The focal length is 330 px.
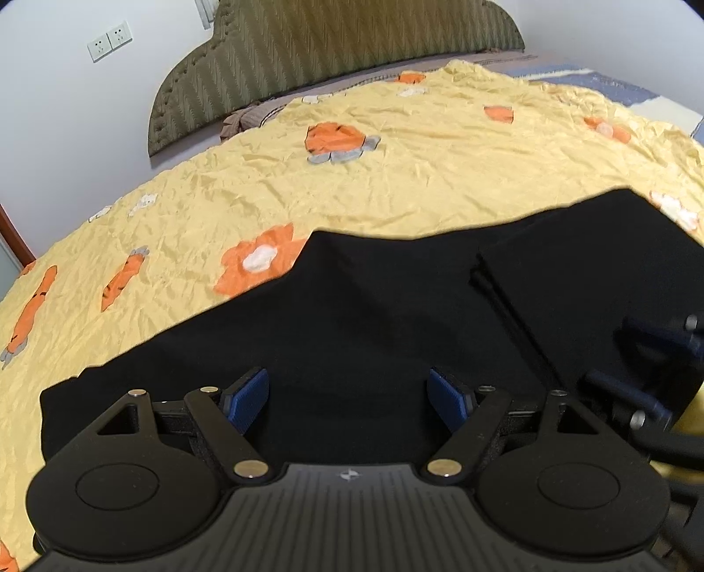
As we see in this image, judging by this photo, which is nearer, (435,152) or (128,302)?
(128,302)

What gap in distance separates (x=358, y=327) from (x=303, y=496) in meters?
0.141

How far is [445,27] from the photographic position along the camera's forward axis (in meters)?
1.192

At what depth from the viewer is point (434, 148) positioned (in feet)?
1.184

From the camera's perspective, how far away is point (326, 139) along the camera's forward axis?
452mm

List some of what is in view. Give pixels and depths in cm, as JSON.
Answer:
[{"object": "pants", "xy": [352, 330], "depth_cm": 19.3}]

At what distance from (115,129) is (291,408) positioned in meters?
1.329

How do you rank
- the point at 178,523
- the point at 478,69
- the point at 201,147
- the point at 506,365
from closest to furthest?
the point at 178,523 < the point at 506,365 < the point at 478,69 < the point at 201,147

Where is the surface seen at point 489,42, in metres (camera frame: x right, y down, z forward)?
(0.785, -1.415, 1.333)

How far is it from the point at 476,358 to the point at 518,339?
1.11 inches

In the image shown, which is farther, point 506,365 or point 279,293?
point 279,293

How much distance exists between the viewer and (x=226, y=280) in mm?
270

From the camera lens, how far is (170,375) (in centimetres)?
18.4

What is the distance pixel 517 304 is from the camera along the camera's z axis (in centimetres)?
17.9

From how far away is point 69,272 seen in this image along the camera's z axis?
390 millimetres

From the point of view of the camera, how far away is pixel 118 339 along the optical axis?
25.2cm

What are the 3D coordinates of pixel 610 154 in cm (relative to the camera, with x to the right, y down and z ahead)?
(33.7, -18.1, 29.7)

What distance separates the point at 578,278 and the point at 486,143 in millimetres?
246
